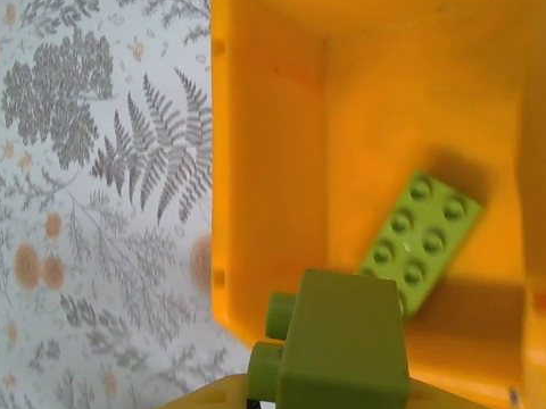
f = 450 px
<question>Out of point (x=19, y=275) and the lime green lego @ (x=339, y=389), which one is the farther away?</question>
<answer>point (x=19, y=275)</answer>
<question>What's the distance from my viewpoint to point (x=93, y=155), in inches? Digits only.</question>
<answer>13.7</answer>
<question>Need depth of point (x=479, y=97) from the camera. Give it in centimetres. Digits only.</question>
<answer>18.9</answer>
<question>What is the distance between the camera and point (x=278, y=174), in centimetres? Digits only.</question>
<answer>19.6</answer>
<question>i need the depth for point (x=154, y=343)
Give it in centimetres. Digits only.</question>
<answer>30.9</answer>
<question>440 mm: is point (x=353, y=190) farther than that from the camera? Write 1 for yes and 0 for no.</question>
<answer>0</answer>
